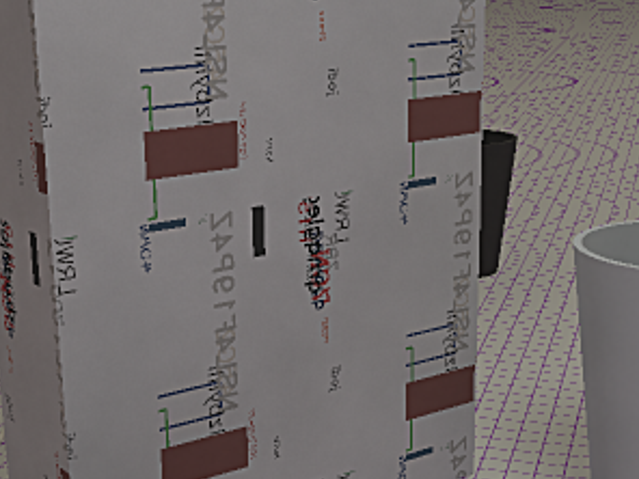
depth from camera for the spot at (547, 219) 1.050 m.
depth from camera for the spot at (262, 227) 0.479 m.
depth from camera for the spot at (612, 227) 0.533 m.
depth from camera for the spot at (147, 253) 0.453 m.
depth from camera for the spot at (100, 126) 0.434 m.
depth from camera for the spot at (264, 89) 0.469 m.
